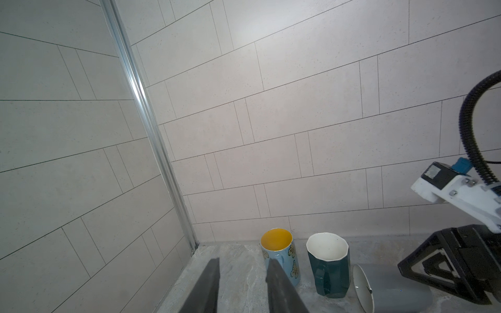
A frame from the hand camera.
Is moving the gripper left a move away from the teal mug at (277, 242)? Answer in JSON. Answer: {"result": true}
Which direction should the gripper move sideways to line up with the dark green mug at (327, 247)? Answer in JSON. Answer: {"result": "right"}
